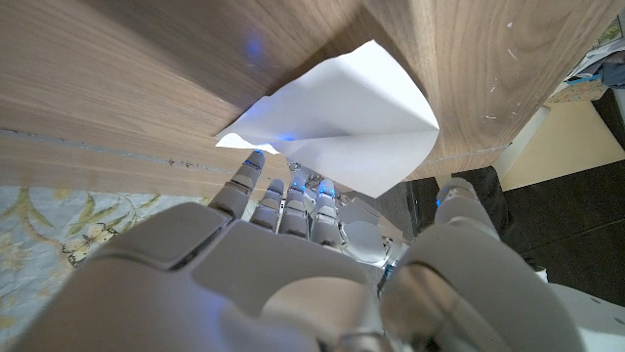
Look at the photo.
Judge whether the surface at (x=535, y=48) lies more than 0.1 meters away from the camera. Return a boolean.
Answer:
True
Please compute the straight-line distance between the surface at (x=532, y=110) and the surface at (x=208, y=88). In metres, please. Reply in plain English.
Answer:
Best guess: 0.358 meters.
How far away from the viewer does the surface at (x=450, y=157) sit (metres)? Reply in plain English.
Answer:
The camera is 0.442 meters from the surface at (x=450, y=157).
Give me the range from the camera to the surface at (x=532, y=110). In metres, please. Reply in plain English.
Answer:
The surface at (x=532, y=110) sits about 0.263 meters away.
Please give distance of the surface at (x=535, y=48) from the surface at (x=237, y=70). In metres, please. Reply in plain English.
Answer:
The distance is about 0.221 meters.
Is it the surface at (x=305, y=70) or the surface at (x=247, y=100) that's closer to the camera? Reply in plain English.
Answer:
Looks like the surface at (x=305, y=70).
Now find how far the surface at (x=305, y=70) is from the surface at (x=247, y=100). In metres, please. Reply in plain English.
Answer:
The distance is about 0.061 meters.
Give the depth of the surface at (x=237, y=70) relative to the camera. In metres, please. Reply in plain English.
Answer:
0.157 meters or so.
